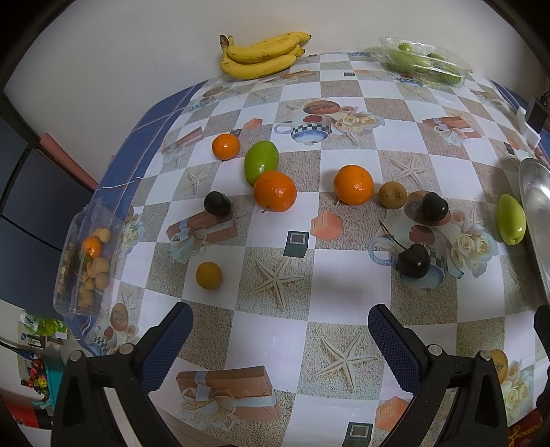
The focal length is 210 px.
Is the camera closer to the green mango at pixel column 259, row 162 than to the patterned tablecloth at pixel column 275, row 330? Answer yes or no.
No.

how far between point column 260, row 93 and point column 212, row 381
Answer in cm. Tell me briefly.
43.2 centimetres or so.

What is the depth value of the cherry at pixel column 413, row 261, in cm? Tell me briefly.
Close to 13.9 centimetres.

